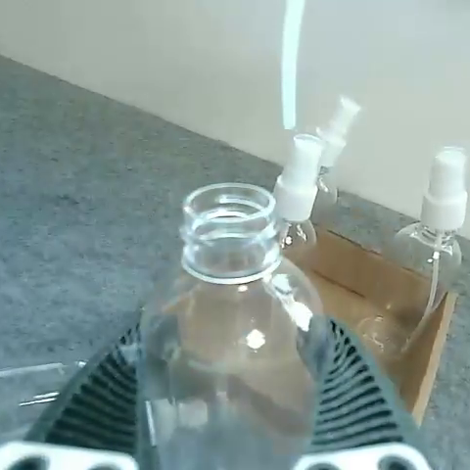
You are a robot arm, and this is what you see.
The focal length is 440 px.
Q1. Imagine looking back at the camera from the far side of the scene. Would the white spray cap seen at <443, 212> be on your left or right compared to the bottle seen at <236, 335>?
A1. Left.

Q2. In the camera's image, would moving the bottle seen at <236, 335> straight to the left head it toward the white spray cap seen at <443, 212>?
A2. No.

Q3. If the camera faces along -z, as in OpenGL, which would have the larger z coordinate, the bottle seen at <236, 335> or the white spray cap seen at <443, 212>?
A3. The bottle.

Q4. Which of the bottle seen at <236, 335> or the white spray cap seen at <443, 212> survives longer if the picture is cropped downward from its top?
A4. The bottle.

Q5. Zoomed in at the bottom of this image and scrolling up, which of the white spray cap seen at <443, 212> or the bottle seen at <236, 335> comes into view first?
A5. The bottle.

